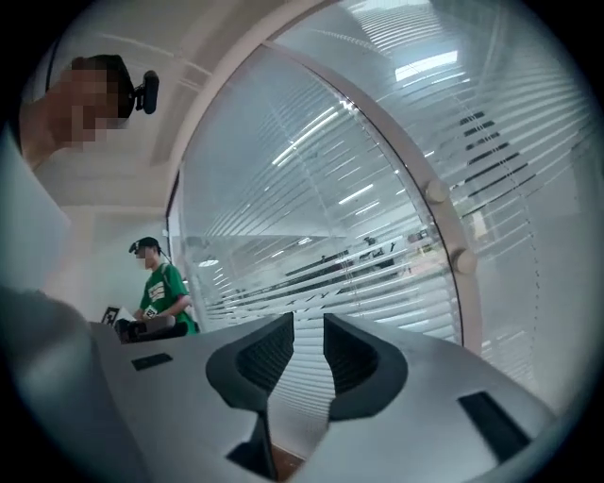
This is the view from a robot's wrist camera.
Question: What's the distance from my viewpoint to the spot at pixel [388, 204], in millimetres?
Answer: The estimated depth of the spot at pixel [388, 204] from the camera is 188 millimetres.

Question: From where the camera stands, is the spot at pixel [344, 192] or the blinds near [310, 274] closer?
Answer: The spot at pixel [344, 192] and the blinds near [310, 274] differ in depth, and the closer of them is the spot at pixel [344, 192].

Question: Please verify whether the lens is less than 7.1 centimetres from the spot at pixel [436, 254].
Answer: No

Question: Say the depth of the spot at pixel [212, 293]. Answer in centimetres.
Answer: The distance from the camera to the spot at pixel [212, 293] is 50.5 centimetres.

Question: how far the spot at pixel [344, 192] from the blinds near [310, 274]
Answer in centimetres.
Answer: A string stretched from the spot at pixel [344, 192] to the blinds near [310, 274] would measure 16.1 centimetres.

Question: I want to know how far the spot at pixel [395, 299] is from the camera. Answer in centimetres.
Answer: In this image, the depth of the spot at pixel [395, 299] is roughly 18.6 centimetres.

